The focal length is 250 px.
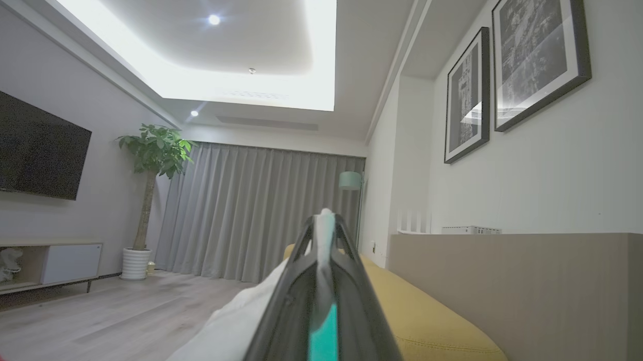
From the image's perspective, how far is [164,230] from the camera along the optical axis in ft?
12.699

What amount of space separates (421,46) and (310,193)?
8.488 ft

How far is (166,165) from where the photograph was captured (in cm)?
319.4

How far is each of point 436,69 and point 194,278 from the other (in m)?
3.825

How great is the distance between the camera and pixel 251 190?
13.087ft

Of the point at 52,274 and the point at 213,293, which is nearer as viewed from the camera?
the point at 52,274

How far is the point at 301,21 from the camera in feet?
7.299

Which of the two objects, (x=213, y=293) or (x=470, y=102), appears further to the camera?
(x=213, y=293)

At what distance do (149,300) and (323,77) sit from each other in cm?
290.2

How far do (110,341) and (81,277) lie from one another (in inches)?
44.33

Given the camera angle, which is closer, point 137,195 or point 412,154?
point 412,154

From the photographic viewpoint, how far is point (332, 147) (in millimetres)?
4049

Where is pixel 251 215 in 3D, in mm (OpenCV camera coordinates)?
(-1086, 538, 3901)

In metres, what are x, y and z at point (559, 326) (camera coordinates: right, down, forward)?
(0.425, 0.260, 0.411)

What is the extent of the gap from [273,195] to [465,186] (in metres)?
3.023

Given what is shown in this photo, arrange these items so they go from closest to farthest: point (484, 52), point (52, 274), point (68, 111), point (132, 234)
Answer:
point (484, 52)
point (52, 274)
point (68, 111)
point (132, 234)

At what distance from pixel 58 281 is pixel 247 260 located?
2.105m

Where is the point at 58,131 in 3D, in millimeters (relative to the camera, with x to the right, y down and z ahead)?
(-2394, -451, 2251)

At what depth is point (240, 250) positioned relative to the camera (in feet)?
12.396

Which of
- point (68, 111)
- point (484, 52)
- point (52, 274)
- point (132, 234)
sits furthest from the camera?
point (132, 234)

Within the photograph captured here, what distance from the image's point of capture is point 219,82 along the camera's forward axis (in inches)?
129.63

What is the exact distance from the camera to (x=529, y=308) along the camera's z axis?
48.5 cm

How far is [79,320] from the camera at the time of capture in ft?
5.562
